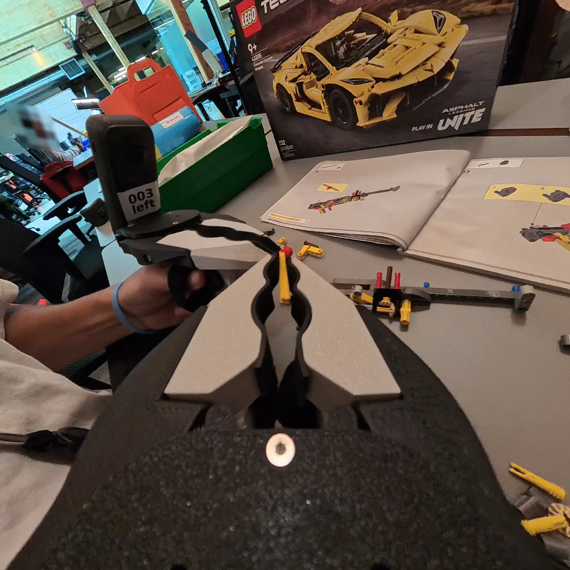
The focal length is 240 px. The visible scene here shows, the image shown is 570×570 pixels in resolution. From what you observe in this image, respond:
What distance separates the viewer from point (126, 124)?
18.3 centimetres

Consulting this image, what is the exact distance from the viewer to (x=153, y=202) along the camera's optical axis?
23.6 cm

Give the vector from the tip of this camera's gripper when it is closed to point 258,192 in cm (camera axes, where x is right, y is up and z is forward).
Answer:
(-5.6, 18.4, 36.1)

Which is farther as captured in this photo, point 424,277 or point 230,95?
point 230,95

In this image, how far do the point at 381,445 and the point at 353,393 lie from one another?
0.015m

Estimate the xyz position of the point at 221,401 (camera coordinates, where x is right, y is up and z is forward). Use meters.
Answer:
(-0.017, -0.031, 0.064)

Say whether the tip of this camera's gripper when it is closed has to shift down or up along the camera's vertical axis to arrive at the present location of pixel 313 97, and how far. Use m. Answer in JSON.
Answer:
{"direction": "up", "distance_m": 0.328}

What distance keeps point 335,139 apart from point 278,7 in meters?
0.207

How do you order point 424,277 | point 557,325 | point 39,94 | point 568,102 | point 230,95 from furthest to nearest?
1. point 39,94
2. point 230,95
3. point 568,102
4. point 424,277
5. point 557,325

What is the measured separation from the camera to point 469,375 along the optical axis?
0.176 m

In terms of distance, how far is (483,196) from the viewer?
0.906 ft

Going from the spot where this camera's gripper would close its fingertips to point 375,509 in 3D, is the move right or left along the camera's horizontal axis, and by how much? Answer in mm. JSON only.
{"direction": "right", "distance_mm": 17}

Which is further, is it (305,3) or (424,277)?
(305,3)

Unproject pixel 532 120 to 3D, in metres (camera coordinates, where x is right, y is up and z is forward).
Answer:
(0.351, 0.232, 0.338)

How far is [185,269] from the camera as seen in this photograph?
0.189 m

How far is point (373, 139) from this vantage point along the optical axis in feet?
1.450

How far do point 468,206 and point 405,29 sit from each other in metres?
0.263

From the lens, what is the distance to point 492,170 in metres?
0.296

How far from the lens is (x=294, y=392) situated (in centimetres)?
19.9

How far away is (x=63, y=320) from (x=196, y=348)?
0.980 ft

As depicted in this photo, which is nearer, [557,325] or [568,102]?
[557,325]

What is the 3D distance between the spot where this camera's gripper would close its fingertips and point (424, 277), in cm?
16.8

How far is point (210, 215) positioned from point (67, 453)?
219mm

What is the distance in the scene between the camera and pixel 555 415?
14.7cm

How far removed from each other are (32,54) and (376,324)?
7564 mm

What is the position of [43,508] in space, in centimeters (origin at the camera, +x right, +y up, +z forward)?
(-14.1, -13.0, 13.9)

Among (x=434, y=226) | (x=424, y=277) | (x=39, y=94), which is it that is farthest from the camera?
(x=39, y=94)
